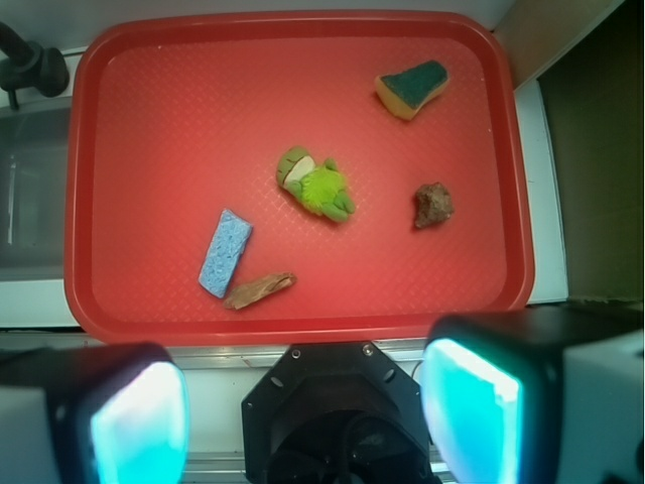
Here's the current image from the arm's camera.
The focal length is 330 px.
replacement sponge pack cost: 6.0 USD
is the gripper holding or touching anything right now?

Nothing, it's empty.

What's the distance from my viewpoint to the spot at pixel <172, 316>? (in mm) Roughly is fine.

The estimated depth of the spot at pixel <172, 316> from the camera is 288 mm.

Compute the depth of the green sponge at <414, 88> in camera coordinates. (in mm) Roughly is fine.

The green sponge at <414, 88> sits 278 mm from the camera.

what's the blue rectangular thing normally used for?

It looks like a sponge, which is used for wiping and washing things.

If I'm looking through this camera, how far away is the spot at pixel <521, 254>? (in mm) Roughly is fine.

Along the camera's viewing axis, the spot at pixel <521, 254> is 288 mm out.

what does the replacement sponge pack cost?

The replacement sponge pack costs 6.0 USD.

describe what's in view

A red tray holds a green plush toy, a blue sponge, a green and yellow sponge, and two brown pieces that look like wood or stone, with the gripper at the bottom.

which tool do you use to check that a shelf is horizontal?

A spirit level

